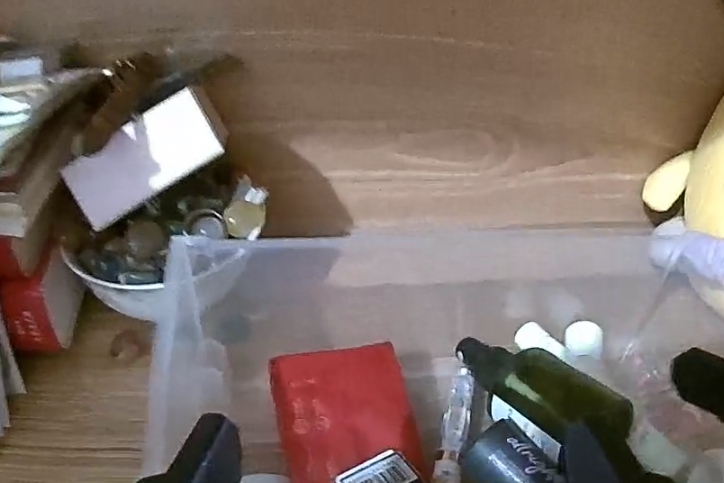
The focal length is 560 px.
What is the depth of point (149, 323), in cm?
26.9
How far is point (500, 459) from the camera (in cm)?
19.8
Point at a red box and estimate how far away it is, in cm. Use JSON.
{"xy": [343, 405], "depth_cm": 22.2}
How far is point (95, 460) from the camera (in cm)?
20.9
